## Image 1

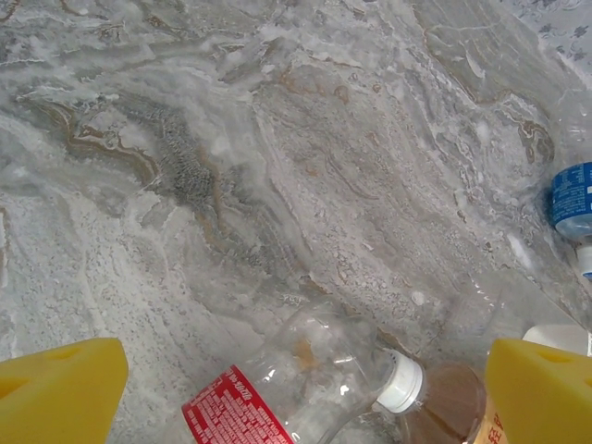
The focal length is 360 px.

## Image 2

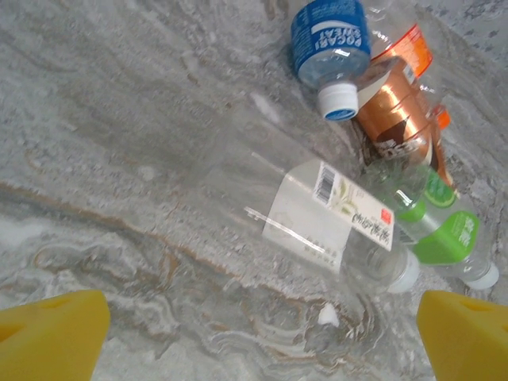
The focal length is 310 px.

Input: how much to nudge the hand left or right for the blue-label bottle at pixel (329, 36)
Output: Right: 52 millimeters
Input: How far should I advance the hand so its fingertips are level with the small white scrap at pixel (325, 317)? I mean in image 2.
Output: 114 millimeters
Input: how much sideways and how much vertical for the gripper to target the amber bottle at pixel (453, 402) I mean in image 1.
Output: Right: 83 millimeters, then down: 104 millimeters
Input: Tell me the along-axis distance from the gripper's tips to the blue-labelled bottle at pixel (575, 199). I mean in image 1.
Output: 209 millimeters
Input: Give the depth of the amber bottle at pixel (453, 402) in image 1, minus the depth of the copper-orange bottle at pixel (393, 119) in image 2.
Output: -65 millimeters
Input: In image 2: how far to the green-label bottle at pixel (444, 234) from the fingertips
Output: 225 millimeters
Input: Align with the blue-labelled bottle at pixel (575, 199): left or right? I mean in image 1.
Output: Right
